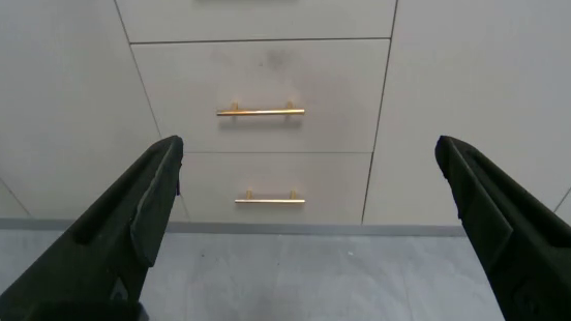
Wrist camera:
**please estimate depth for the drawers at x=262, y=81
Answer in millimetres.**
562 millimetres.

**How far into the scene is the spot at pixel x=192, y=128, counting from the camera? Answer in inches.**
24.9 inches.

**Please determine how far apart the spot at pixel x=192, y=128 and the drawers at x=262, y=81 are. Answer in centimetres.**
16.9 centimetres.

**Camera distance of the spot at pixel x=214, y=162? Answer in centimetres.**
69.2 centimetres.

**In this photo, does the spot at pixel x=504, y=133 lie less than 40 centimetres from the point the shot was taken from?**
No.

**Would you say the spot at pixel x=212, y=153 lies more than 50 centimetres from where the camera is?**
Yes.

